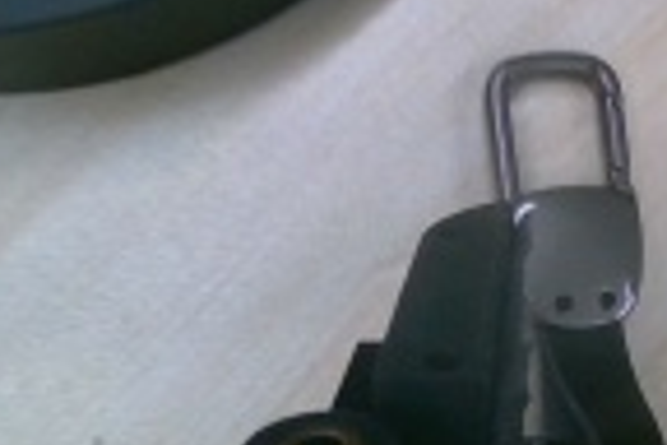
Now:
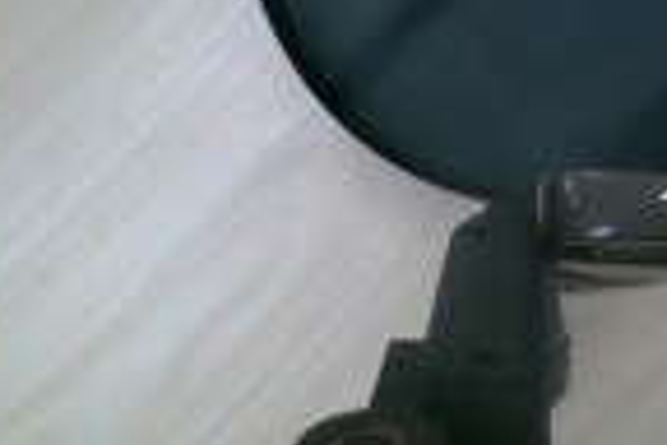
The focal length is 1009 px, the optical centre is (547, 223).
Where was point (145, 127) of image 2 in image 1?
out of view
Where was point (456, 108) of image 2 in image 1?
out of view
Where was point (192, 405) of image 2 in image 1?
out of view
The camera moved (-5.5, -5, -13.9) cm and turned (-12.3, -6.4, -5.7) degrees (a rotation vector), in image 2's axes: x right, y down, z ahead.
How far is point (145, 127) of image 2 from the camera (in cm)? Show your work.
Same point in image 1: out of view, so can't triangulate
Estimated depth: about 27.6 cm
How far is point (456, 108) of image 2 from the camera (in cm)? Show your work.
Same point in image 1: out of view, so can't triangulate
Estimated depth: about 28.1 cm
